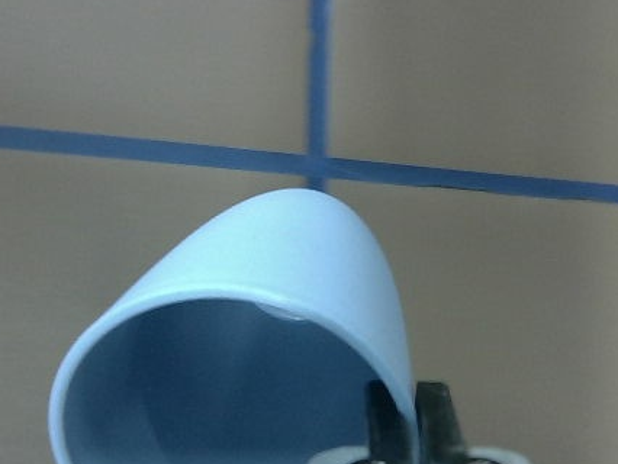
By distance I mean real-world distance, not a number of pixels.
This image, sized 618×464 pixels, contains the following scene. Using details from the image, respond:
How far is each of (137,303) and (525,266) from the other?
0.251 metres

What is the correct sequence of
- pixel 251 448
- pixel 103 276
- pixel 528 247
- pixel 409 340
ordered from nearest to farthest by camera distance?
pixel 251 448
pixel 103 276
pixel 409 340
pixel 528 247

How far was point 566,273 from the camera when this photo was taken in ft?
1.141

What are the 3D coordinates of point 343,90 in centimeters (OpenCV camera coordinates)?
(1.7, -6.9, 33.0)

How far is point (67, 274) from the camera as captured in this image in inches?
11.56

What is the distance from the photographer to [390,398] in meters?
0.146

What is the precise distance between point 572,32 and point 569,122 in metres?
0.051

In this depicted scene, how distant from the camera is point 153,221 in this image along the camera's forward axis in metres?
0.304

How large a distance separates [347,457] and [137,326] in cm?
8.0

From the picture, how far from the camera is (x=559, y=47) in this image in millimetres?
366

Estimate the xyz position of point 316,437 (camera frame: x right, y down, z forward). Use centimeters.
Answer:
(0.2, 6.1, 19.8)

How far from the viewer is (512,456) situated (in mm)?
118

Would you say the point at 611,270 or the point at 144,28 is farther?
the point at 611,270

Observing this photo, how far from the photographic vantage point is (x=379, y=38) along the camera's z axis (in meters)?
0.337

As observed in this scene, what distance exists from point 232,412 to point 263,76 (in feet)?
0.580

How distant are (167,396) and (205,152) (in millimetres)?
147

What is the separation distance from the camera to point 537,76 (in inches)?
14.16

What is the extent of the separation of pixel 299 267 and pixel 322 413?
0.070 metres

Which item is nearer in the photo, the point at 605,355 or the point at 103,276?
the point at 103,276

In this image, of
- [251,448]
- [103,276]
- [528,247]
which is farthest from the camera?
[528,247]

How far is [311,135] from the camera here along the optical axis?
0.325m

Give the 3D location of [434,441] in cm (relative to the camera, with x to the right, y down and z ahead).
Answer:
(2.4, 4.0, 12.5)
